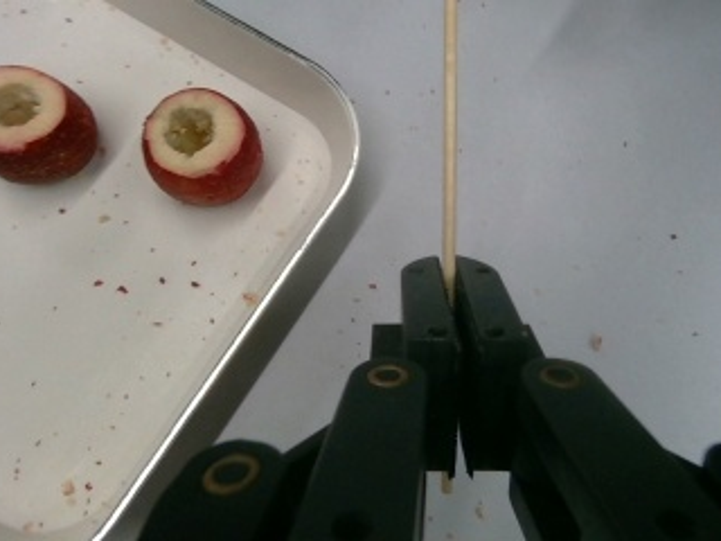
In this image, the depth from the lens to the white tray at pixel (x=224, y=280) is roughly 140 millimetres.
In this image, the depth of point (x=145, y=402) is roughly 132 millimetres.
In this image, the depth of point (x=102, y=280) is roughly 141 millimetres.
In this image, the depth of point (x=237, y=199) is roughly 146 millimetres.
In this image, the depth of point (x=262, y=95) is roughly 155 millimetres.
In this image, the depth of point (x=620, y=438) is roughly 55 millimetres.
